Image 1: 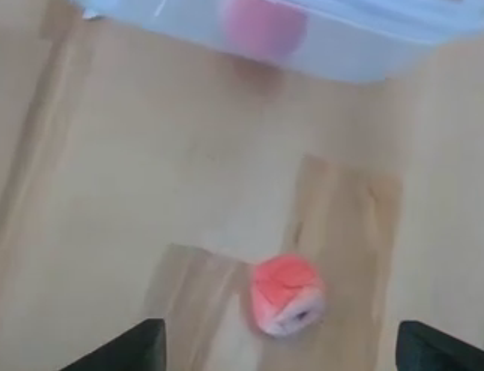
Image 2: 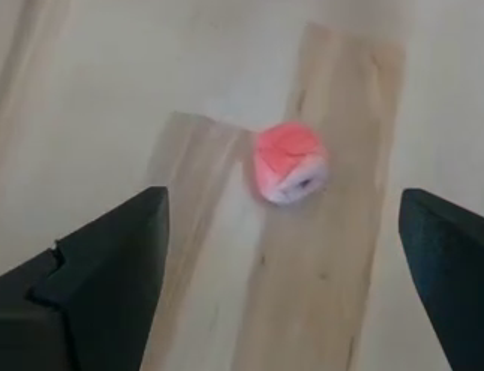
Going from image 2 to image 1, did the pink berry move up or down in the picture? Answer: Down.
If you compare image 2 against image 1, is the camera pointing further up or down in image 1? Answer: Up.
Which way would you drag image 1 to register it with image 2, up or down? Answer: Up.
